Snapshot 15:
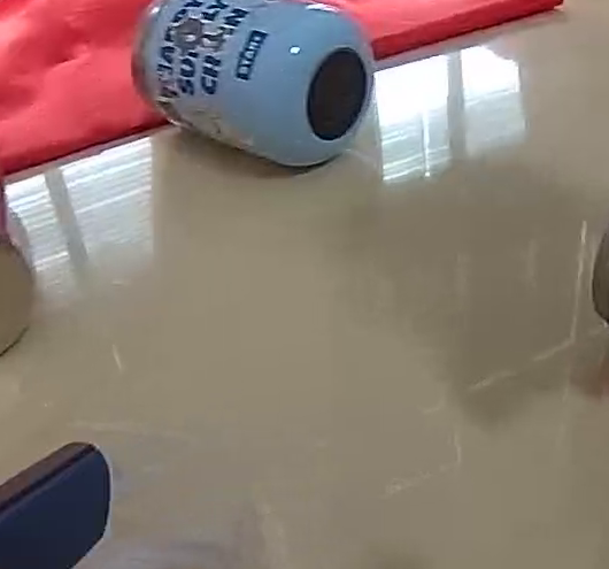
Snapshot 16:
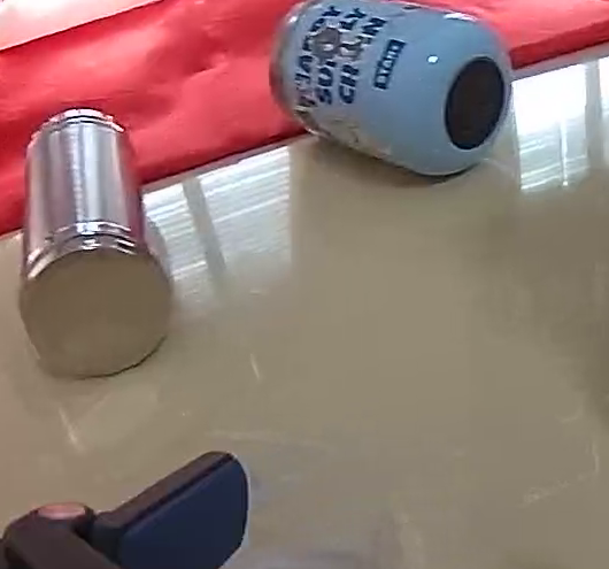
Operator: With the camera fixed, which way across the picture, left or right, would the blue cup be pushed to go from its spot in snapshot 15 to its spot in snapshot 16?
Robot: right
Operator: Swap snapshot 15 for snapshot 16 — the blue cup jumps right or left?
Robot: right
